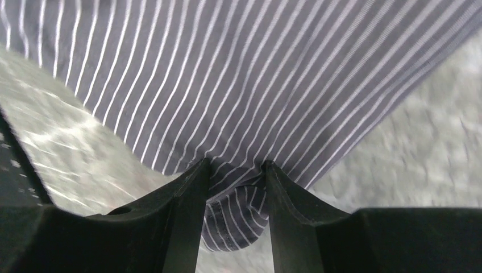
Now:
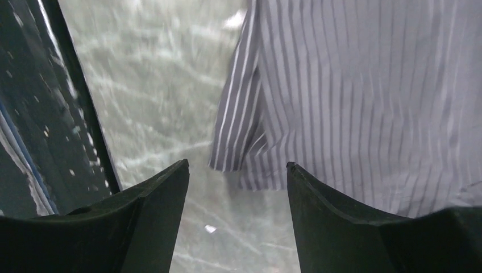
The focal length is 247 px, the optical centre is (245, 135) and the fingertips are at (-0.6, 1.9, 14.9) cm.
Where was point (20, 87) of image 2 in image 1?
out of view
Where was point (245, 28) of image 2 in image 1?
out of view
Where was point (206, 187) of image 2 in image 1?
[135, 174]
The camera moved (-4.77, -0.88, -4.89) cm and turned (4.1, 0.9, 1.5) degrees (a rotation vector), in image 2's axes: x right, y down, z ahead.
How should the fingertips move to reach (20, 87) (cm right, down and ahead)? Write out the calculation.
Same point in image 1: out of view, so can't triangulate
Depth by eye ≈ 17.8 cm
Right of the camera ≈ -16.4 cm
Down from the camera ≈ -3.5 cm
From the fingertips = (right, down, depth) - fingertips = (-16.4, -3.5, 17.8) - (-0.6, 1.9, 14.9) = (-15.8, -5.4, 2.9) cm
If I closed now, would that point be between the fingertips? no
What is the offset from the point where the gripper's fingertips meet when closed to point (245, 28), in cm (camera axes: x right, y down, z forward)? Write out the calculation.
Same point in image 1: out of view, so can't triangulate
Depth by eye ≈ 15.1 cm
Right of the camera = (x - centre x) · depth / focal length = (245 - 245) · 15.1 / 247 = 0.0 cm
Down from the camera = (y - centre y) · depth / focal length = (28 - 135) · 15.1 / 247 = -6.5 cm
From the fingertips = (right, down, depth) - fingertips = (0.0, -6.5, 15.1) - (-0.6, 1.9, 14.9) = (0.6, -8.4, 0.2) cm
If I closed now, would that point be between the fingertips? no
